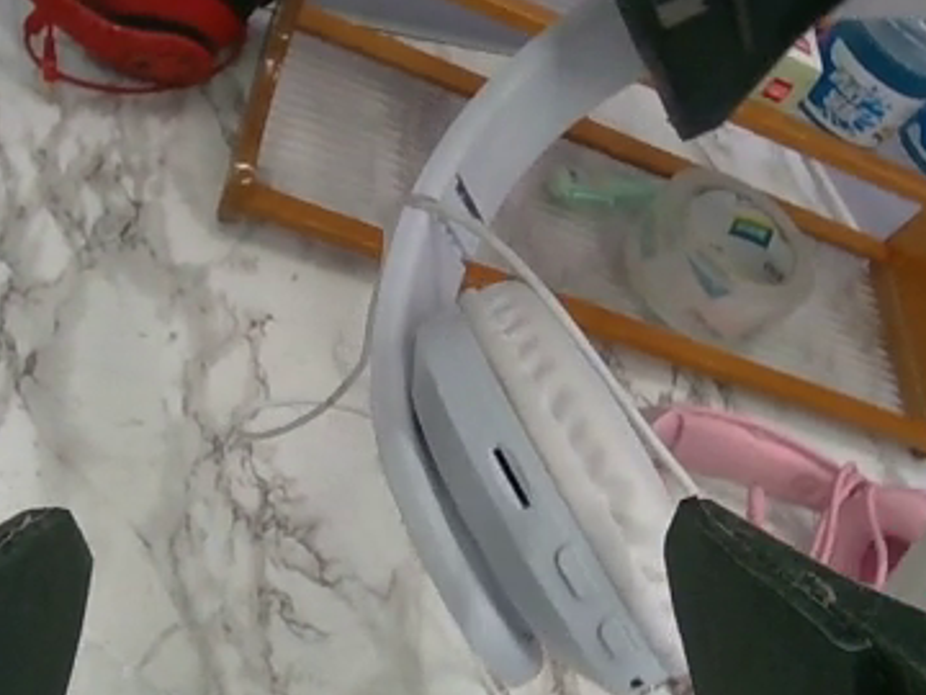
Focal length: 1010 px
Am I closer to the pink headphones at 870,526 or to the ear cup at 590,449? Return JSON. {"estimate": "ear cup"}
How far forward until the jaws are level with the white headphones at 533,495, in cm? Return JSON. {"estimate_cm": 2.3}
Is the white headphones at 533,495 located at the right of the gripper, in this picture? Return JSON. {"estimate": true}
